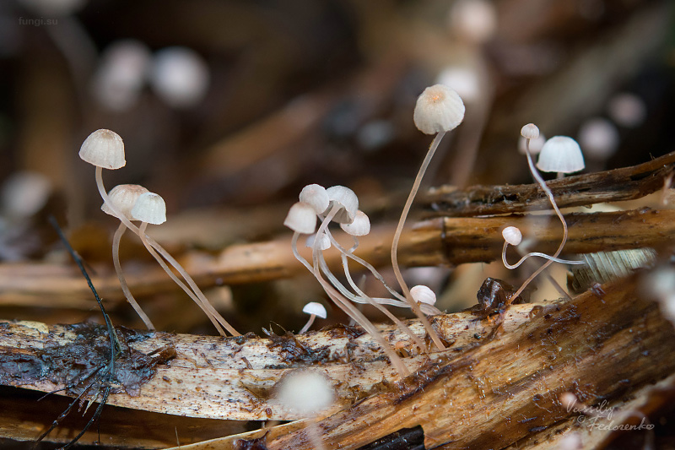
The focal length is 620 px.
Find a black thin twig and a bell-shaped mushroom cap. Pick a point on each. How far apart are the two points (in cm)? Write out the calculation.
Black thin twig: pixel (110, 333), depth: about 6.2 cm
Bell-shaped mushroom cap: pixel (438, 110), depth: about 5.6 cm
Offset in the image plane: about 3.8 cm
Depth offset = 6.2 - 5.6 = 0.6 cm
Straight-line distance = sqrt(offset in the image plane^2 + depth offset^2) = sqrt(3.8^2 + 0.6^2) = 3.8 cm
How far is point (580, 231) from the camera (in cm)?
6.8
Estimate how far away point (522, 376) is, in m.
0.06
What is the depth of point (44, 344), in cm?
6.2
